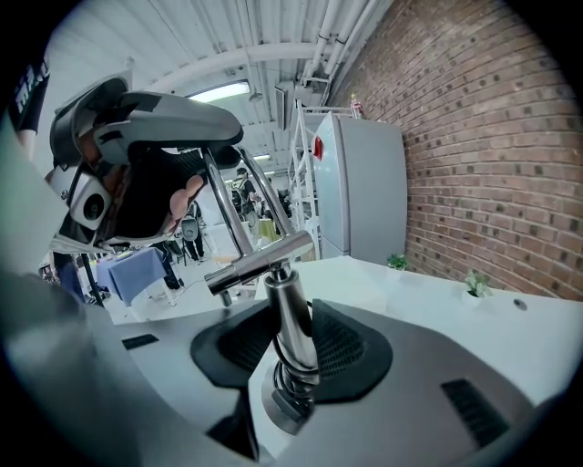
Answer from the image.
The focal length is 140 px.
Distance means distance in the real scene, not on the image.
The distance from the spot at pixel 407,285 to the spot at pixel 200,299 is 84.1 inches.
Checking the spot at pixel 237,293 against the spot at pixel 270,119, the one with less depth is the spot at pixel 237,293.
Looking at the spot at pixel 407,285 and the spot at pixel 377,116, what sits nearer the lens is the spot at pixel 407,285.
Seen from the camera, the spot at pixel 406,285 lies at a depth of 14.0 inches.
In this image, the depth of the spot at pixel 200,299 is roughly 60.7 inches.
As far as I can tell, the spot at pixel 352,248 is 33.4 inches from the camera.
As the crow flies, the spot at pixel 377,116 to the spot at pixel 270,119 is 103.9 inches.
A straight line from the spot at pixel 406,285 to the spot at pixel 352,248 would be 19.6 inches long.
